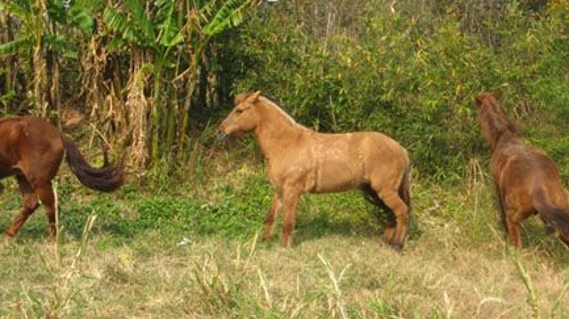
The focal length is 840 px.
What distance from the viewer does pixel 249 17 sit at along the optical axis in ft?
38.0

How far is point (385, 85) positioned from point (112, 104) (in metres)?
3.67

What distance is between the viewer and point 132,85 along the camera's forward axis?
425 inches

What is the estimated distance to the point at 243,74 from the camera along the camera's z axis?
11594 mm

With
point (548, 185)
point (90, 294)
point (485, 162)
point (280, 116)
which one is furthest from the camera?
point (485, 162)

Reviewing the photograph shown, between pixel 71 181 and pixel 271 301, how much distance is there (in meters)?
6.35

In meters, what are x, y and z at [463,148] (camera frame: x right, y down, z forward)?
(2.15, -0.13, 9.98)

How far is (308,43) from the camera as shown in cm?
1141

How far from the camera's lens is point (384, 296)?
5676 mm

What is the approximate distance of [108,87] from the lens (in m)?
11.3

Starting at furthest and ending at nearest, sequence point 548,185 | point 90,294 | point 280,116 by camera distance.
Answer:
1. point 280,116
2. point 548,185
3. point 90,294

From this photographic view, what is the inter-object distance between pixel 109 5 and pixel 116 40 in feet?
1.49

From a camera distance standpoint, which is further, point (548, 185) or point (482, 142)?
point (482, 142)

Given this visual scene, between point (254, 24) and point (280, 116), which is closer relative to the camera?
point (280, 116)

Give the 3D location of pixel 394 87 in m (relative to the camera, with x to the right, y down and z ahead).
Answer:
(1.33, -0.87, 10.06)

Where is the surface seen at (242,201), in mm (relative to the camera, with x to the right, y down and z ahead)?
(-509, 509, 10134)

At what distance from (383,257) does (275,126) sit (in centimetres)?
170

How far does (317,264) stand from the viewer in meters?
7.09

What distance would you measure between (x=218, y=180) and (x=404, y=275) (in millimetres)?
4798

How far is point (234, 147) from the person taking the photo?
457 inches

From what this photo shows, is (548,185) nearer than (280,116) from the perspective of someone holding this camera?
Yes

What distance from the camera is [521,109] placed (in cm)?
1031

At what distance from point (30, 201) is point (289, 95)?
3925 mm
